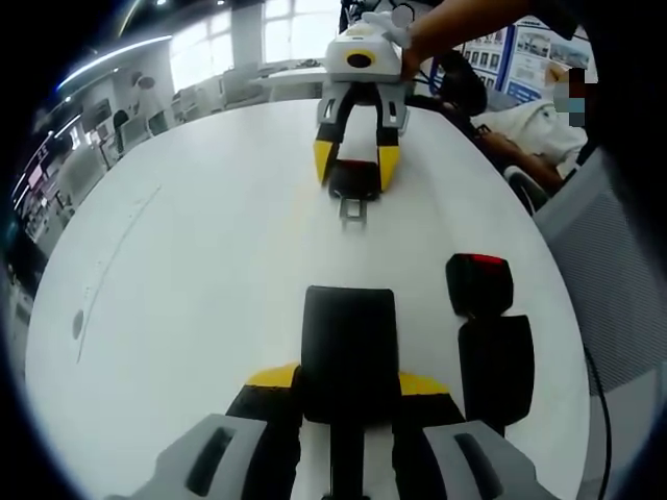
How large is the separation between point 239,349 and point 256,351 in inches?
0.51

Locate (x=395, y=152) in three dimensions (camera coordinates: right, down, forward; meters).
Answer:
(0.053, -0.118, 0.198)

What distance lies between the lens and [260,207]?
0.672 feet

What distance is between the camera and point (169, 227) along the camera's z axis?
189 millimetres

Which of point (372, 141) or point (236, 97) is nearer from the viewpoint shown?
point (372, 141)

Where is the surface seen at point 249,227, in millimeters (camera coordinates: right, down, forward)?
(-86, -38, 188)

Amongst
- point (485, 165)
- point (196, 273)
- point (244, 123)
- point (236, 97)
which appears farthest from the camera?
point (236, 97)

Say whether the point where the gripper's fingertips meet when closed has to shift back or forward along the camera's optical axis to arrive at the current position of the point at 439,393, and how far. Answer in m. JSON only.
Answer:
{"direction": "back", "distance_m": 0.038}

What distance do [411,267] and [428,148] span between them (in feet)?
0.864

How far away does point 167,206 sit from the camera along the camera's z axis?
21.2cm

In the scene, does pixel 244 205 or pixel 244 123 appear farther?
pixel 244 123

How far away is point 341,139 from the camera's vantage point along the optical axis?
21.5 centimetres

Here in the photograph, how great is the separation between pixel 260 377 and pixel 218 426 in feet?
0.125

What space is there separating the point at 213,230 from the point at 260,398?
0.561ft

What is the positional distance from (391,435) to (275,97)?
2558mm

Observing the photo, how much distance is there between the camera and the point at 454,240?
7.44 inches

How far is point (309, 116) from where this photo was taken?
393mm

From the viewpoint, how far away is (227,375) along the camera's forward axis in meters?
0.115

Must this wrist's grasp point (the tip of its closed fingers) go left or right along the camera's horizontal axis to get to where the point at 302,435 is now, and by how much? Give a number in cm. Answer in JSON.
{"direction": "left", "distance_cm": 2.7}

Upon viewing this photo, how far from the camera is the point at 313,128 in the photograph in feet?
1.113

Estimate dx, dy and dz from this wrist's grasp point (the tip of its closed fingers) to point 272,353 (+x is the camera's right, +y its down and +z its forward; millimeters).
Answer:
(-48, -5, 11)

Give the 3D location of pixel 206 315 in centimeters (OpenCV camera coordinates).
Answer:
(-10.0, 3.4, 13.8)

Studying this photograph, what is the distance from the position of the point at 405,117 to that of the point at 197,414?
0.313 metres

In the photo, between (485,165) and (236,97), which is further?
(236,97)

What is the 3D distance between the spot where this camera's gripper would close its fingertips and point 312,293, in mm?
50

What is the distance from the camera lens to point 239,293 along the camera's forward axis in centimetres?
15.0

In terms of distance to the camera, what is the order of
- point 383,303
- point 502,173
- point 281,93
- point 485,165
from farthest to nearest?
point 281,93 → point 502,173 → point 485,165 → point 383,303
